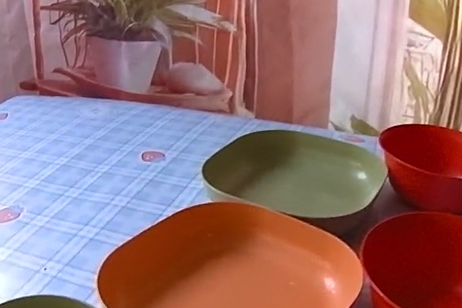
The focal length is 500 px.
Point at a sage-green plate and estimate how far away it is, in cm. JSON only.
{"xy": [312, 178], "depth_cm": 46.4}
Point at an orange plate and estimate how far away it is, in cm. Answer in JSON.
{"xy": [238, 293], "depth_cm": 33.2}
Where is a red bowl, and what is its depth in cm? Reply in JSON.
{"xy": [436, 154], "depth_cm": 45.7}
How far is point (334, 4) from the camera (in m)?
0.596
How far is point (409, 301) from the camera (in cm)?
30.8
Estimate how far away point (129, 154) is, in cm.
53.4
